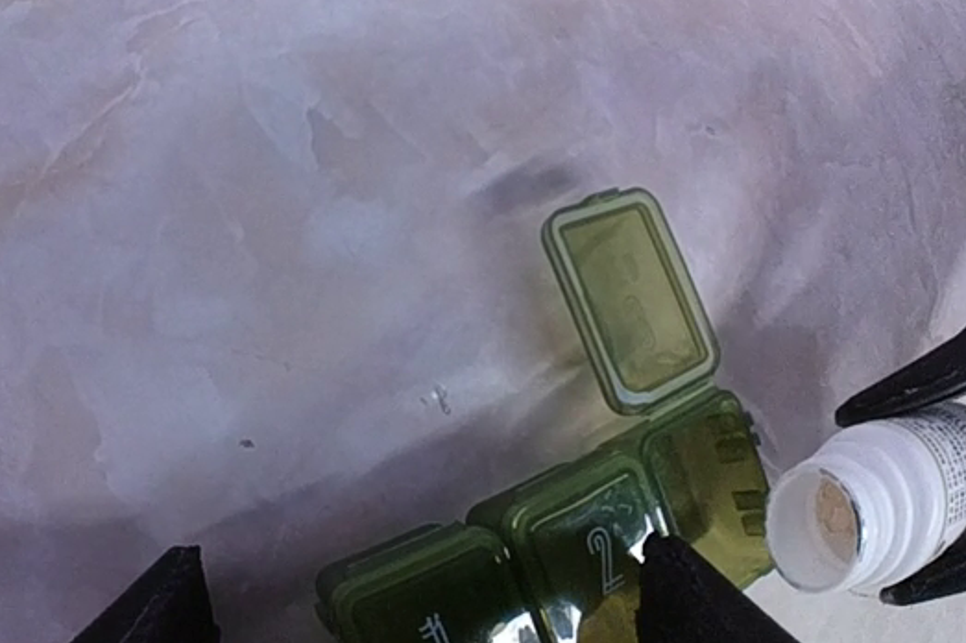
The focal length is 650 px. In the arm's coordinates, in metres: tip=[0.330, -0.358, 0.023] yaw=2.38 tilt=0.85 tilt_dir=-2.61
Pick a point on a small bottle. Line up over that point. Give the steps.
Small bottle: at (896, 486)
Where the gripper would land: (423, 578)
Offset right in the image ≈ 0.074 m
Offset up in the image ≈ 0.007 m
Image right, in the arm's axes = (cos(yaw), sin(yaw)) = (cos(2.38), sin(2.38)) = (-0.724, 0.690)
Image up, in the arm's axes = (-sin(yaw), cos(yaw)) = (-0.690, -0.724)
Move = offset right · image right + offset up · image up = 0.074 · (-0.724, 0.690) + 0.007 · (-0.690, -0.724) = (-0.058, 0.046) m
Target = tip + move = (0.330, -0.358) + (-0.058, 0.046) = (0.272, -0.312) m
Distance to move = √((-0.058)² + 0.046²) = 0.074 m
Already lined up (within 0.02 m)? 0.074 ≥ 0.02, so no
